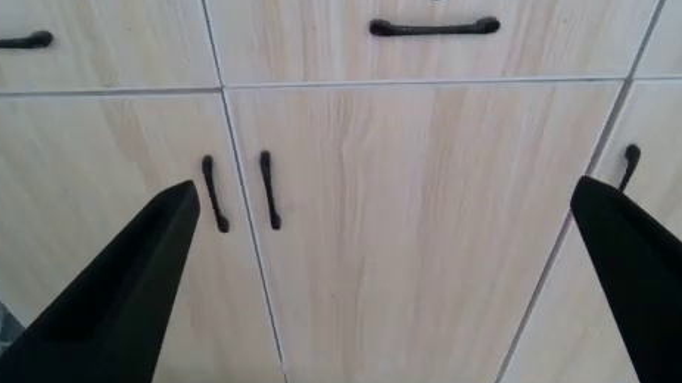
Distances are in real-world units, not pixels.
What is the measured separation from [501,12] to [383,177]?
221 millimetres

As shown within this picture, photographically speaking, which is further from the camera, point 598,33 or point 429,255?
point 429,255

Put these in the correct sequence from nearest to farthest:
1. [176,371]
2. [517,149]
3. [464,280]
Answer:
[517,149], [464,280], [176,371]

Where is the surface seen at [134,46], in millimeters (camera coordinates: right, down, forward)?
(-190, -133, 457)

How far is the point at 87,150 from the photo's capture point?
544mm

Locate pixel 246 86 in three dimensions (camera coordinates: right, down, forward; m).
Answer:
(-0.094, -0.103, 0.487)

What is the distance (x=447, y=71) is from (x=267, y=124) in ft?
0.631

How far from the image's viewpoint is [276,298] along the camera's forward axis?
75.7 cm

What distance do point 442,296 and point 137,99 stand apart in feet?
1.722

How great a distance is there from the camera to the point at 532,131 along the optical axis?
536mm

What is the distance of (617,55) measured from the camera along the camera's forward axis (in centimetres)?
47.3

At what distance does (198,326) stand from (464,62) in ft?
2.012

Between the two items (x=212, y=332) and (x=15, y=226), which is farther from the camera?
(x=212, y=332)

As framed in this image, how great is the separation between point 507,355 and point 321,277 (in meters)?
0.452

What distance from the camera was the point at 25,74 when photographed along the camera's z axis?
0.477 m

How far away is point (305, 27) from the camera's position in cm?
44.5

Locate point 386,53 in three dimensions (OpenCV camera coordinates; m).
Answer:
(0.043, -0.130, 0.464)

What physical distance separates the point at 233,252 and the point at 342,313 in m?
0.224

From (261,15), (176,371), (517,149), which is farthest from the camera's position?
(176,371)

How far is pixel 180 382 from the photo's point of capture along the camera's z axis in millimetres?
984

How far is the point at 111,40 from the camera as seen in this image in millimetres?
452

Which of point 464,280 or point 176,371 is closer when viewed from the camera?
point 464,280

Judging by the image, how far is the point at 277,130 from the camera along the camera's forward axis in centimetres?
52.6
